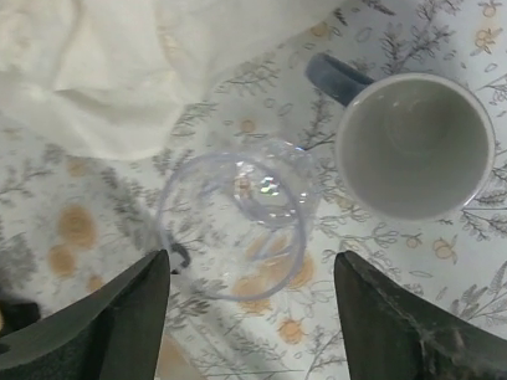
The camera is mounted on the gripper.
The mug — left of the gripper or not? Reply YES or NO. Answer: NO.
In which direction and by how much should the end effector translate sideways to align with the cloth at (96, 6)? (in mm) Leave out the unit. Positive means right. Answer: -89
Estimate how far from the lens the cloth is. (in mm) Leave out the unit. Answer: 273
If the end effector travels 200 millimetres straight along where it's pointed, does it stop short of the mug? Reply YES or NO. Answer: NO.
